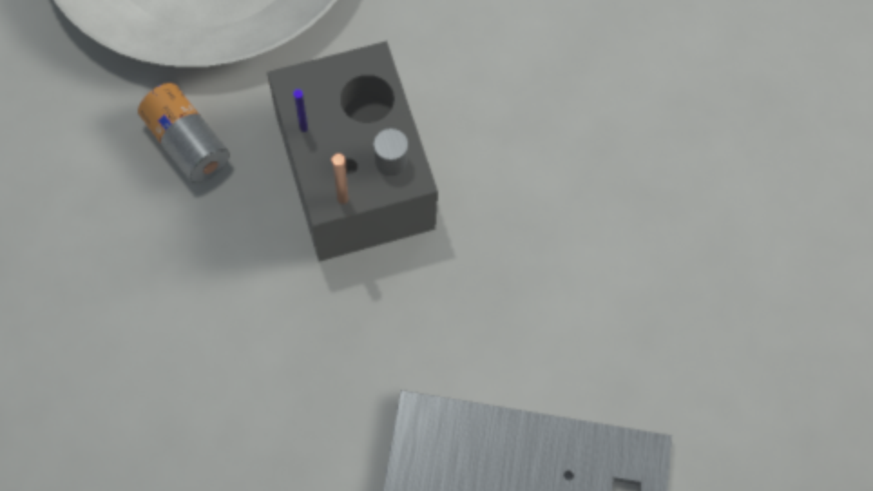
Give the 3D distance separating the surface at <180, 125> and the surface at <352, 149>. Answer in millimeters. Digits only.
98
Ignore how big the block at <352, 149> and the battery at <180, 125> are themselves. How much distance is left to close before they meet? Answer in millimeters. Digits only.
29
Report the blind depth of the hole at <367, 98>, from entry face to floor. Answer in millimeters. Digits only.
22
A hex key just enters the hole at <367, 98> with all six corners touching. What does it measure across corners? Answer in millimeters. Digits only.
28
